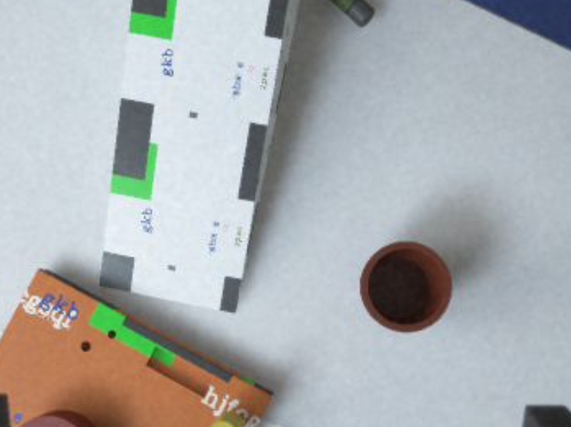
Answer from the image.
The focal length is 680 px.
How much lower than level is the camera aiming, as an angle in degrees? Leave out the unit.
83

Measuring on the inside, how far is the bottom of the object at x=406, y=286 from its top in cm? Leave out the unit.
3

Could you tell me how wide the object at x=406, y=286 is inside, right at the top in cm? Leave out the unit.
3

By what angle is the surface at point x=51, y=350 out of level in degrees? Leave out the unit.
0

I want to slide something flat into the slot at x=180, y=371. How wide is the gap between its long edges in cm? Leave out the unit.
1

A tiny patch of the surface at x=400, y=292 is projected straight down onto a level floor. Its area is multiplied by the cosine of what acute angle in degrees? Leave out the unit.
0

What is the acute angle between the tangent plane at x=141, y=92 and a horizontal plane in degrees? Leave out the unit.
17

